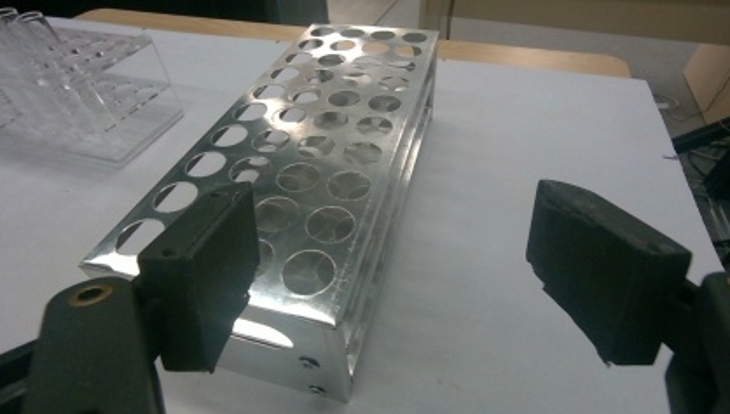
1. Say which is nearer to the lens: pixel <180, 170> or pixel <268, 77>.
pixel <180, 170>
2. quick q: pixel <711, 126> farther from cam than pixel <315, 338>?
yes
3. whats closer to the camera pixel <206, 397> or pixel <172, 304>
pixel <172, 304>
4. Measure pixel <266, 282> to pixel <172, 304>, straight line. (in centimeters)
6.5
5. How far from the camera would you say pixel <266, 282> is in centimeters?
13.3
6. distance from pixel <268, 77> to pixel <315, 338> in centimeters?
17.2
